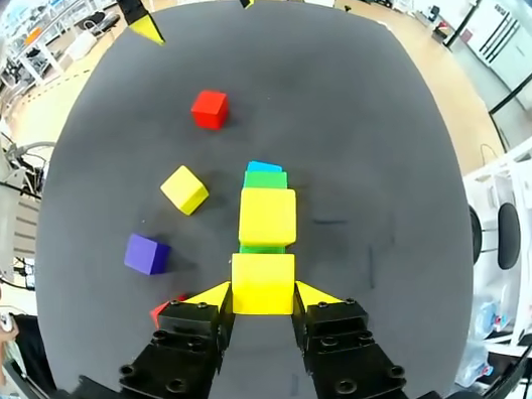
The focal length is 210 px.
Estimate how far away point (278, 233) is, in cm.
11.2
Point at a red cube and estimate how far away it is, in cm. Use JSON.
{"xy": [209, 109], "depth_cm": 19.9}
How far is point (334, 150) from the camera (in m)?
0.23
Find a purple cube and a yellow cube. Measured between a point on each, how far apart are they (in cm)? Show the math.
Purple cube: pixel (146, 255), depth ≈ 15.8 cm
Yellow cube: pixel (184, 189), depth ≈ 17.5 cm
Difference in the image plane ≈ 6.5 cm
Depth difference = 17.5 − 15.8 = 1.7 cm
Distance = √(difference in the image plane² + depth difference²) = √(6.5² + 1.7²) = 6.7 cm
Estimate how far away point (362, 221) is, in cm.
21.1
